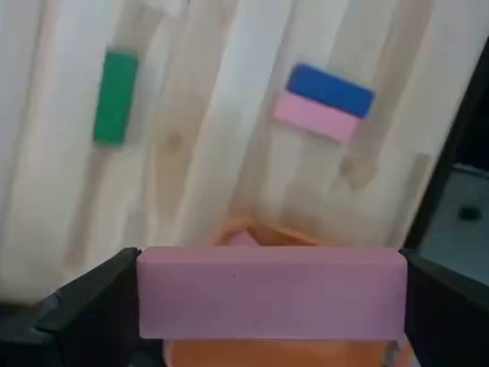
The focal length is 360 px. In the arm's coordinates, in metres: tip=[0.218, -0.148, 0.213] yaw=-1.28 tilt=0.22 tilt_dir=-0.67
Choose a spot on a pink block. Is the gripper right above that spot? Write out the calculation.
Pink block: pixel (304, 293)
Going straight down, the gripper lands at: (273, 264)
Error right in the picture ≈ 0.005 m
Error up in the picture ≈ -0.004 m
Picture right, in the arm's axes = (cos(yaw), sin(yaw)) = (cos(-1.28), sin(-1.28)) = (0.287, -0.958)
Picture up, in the arm's axes = (-sin(yaw), cos(yaw)) = (0.958, 0.287)
Move = error right × picture right + error up × picture up = 0.005 × (0.287, -0.958) + (-0.004) × (0.958, 0.287) = (-0.002, -0.006) m
Target = tip + move = (0.218, -0.148) + (-0.002, -0.006) = (0.216, -0.154) m
Length of the move = √((-0.002)² + (-0.006)²) = 0.006 m
Lined up (within 0.02 m)? 0.006 < 0.02, so yes
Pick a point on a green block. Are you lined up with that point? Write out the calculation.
Green block: pixel (120, 61)
Going straight down, the gripper lands at: (273, 264)
Error right in the picture ≈ -0.068 m
Error up in the picture ≈ 0.089 m
Picture right, in the arm's axes = (cos(yaw), sin(yaw)) = (cos(-1.28), sin(-1.28)) = (0.287, -0.958)
Picture up, in the arm's axes = (-sin(yaw), cos(yaw)) = (0.958, 0.287)
Move = error right × picture right + error up × picture up = -0.068 × (0.287, -0.958) + 0.089 × (0.958, 0.287) = (0.066, 0.091) m
Target = tip + move = (0.218, -0.148) + (0.066, 0.091) = (0.284, -0.057) m
Length of the move = √(0.066² + 0.091²) = 0.112 m
Lined up (within 0.02 m)? 0.112 ≥ 0.02, so no
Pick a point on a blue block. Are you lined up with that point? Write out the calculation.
Blue block: pixel (326, 88)
Going straight down, the gripper lands at: (273, 264)
Error right in the picture ≈ 0.101 m
Error up in the picture ≈ 0.070 m
Picture right, in the arm's axes = (cos(yaw), sin(yaw)) = (cos(-1.28), sin(-1.28)) = (0.287, -0.958)
Picture up, in the arm's axes = (-sin(yaw), cos(yaw)) = (0.958, 0.287)
Move = error right × picture right + error up × picture up = 0.101 × (0.287, -0.958) + 0.070 × (0.958, 0.287) = (0.096, -0.077) m
Target = tip + move = (0.218, -0.148) + (0.096, -0.077) = (0.314, -0.225) m
Length of the move = √(0.096² + (-0.077)²) = 0.123 m
Lined up (within 0.02 m)? 0.123 ≥ 0.02, so no
